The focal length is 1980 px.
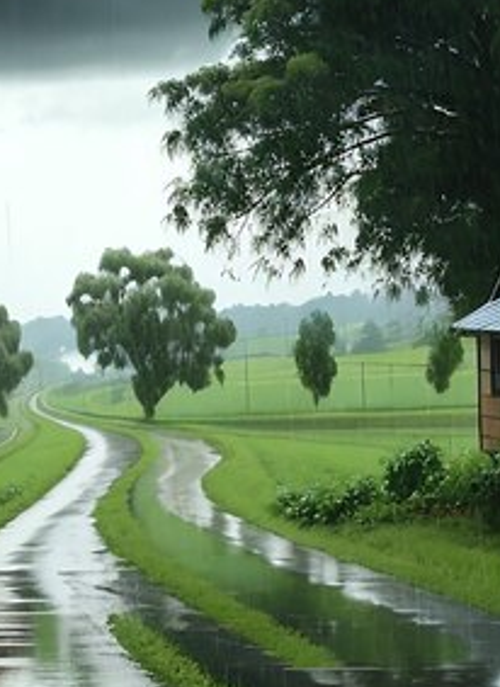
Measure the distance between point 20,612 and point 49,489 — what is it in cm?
2845

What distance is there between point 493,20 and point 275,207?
6.53 m

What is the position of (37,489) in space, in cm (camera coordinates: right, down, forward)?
(-551, 378, 5126)

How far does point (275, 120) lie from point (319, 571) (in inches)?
646

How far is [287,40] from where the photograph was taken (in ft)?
139

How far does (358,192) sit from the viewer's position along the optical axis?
146 ft

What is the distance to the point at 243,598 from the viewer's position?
2442 cm

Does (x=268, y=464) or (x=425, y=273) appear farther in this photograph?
(x=268, y=464)

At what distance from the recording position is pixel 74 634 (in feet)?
69.7

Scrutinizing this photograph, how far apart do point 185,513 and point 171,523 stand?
2.91 metres

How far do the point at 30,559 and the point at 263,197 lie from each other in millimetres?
16094

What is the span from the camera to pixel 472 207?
44.5 meters

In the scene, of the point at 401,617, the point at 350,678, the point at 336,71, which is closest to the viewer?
the point at 350,678

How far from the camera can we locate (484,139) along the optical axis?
4361cm

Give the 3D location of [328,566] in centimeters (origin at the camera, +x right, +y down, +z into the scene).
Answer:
(115, 324, 2865)

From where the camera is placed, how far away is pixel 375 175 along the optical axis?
43775mm

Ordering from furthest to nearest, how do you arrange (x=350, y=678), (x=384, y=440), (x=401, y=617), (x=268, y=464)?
1. (x=384, y=440)
2. (x=268, y=464)
3. (x=401, y=617)
4. (x=350, y=678)

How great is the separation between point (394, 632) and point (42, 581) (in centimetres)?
783

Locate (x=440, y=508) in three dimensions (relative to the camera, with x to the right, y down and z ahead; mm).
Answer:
(3567, 3086, 36917)

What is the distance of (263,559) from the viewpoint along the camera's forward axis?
29998mm

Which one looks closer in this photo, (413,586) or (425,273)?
(413,586)

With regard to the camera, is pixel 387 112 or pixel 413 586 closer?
pixel 413 586

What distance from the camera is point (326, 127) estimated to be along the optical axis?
42902 millimetres
